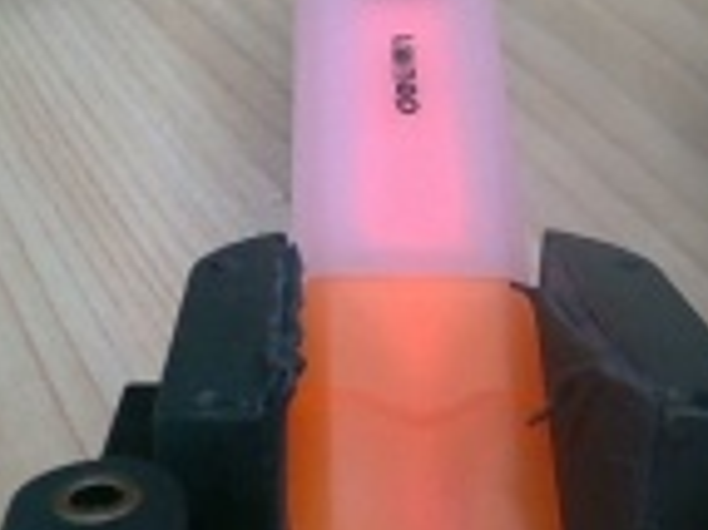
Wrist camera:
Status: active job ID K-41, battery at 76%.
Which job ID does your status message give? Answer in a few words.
Job ID K-41
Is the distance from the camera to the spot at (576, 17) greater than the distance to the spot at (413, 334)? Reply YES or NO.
YES
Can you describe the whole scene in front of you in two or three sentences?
A translucent object, pinkish at the top and orange lower down, sits between two dark gripper jaws. Small dark lettering is printed on its pink part. Behind it is a pale surface with a streaky wood grain, and the image is rather blurry.
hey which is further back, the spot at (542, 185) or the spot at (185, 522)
The spot at (542, 185)
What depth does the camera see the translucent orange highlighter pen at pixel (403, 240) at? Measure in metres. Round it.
0.10 m
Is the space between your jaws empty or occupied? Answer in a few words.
Occupied by an object
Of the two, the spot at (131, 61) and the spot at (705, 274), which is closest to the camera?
The spot at (705, 274)
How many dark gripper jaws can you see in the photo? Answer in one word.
Two
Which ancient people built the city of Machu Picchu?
Machu Picchu was built by the Inca.
